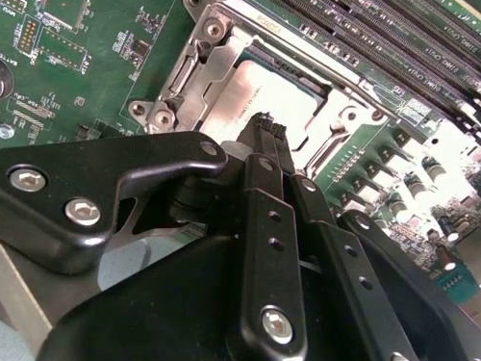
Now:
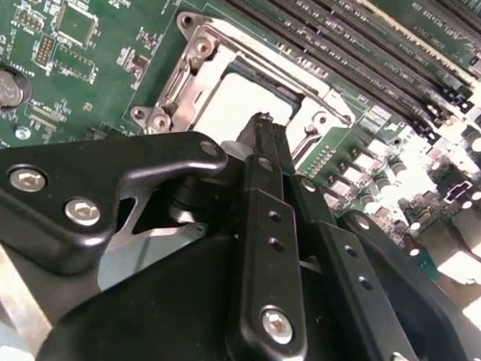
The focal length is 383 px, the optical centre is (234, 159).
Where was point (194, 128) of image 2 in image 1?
[202, 125]
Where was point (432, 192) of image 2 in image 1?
[472, 198]
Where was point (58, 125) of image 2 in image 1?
[45, 122]
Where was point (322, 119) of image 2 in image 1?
[351, 115]
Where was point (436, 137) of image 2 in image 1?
out of view
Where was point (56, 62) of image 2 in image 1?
[42, 48]
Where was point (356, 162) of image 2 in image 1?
[388, 164]
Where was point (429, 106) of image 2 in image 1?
[476, 99]
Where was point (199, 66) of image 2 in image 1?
[209, 53]
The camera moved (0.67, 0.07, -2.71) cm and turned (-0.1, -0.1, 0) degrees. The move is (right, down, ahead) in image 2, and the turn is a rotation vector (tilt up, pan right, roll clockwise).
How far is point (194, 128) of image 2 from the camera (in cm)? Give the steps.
Same point in image 1: (202, 125)
Lens distortion: small
With the camera's turn undone = (202, 125) rotated by (0.1, 0.1, 0) degrees = (203, 124)
Shift in x = 203 − 194 = 9 px, too small to triangulate
Estimated depth ≈ 19.9 cm
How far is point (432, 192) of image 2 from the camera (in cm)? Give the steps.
Same point in image 1: (472, 198)
Lens distortion: small
With the camera's turn undone = (472, 198) rotated by (0.1, 0.1, 0) degrees = (473, 197)
Shift in x = 473 − 432 = 41 px
Pixels from centre = 473 − 234 = 239 px
Depth = (focal length × move right − pixels from centre × move ahead) ÷ shift = (383 × 0.67 − 239 × (-2.71)) ÷ 41 = (256.61 − (-647.69)) ÷ 41 = 904.3 ÷ 41 = 22.1 cm
